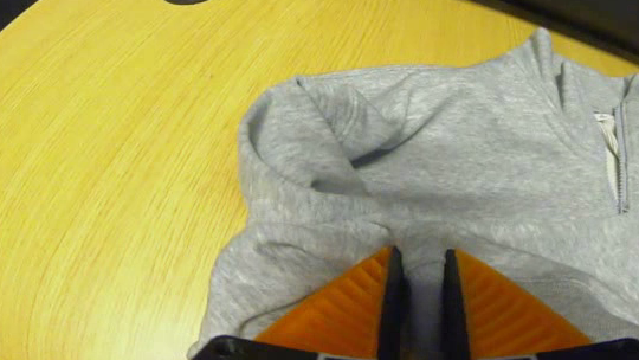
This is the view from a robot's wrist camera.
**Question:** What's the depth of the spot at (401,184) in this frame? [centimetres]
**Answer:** 18.5

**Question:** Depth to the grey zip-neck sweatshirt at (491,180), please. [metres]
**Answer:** 0.185

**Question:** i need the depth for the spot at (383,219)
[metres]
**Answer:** 0.156

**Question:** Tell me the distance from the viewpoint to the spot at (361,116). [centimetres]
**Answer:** 19.2

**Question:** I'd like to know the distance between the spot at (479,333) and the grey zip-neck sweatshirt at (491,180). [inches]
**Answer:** 4.7

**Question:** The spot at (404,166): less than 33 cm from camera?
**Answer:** yes

